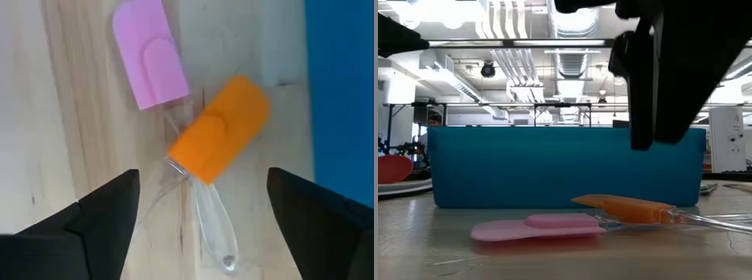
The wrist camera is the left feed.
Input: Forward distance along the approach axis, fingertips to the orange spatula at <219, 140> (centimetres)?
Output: 4 centimetres
